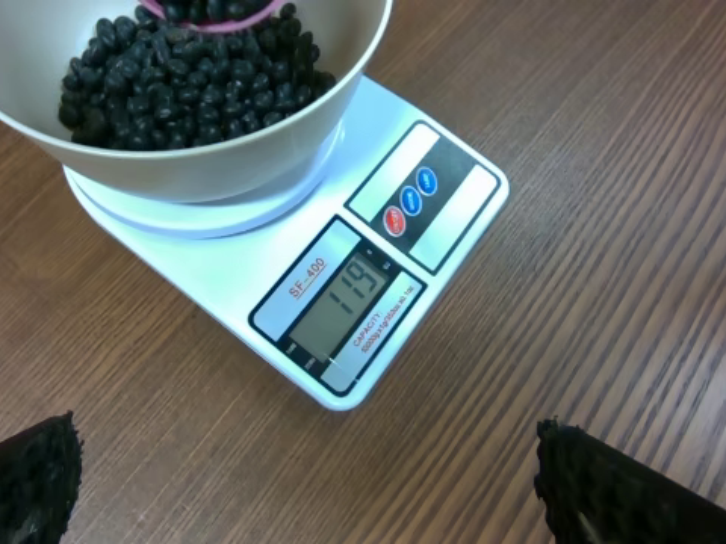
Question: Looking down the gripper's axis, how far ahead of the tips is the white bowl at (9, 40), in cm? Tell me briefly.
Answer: Roughly 15.7 centimeters.

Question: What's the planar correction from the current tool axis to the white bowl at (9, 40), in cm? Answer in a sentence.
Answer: Aligning the claw with the white bowl at (9, 40) in the gripper's own frame takes 13.0 centimeters to the left and 7.1 centimeters up.

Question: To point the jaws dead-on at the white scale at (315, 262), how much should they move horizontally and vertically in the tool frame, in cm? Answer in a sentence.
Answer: It's 0.1 centimeters to the left and 2.4 centimeters down in the gripper's frame.

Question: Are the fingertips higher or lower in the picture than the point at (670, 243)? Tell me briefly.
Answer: The fingertips are lower in the picture.

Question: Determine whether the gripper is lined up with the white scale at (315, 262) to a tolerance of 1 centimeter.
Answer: No.

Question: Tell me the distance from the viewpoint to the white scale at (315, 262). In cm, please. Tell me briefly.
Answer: About 23.0 centimeters.

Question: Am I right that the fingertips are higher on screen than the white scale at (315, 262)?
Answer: No.

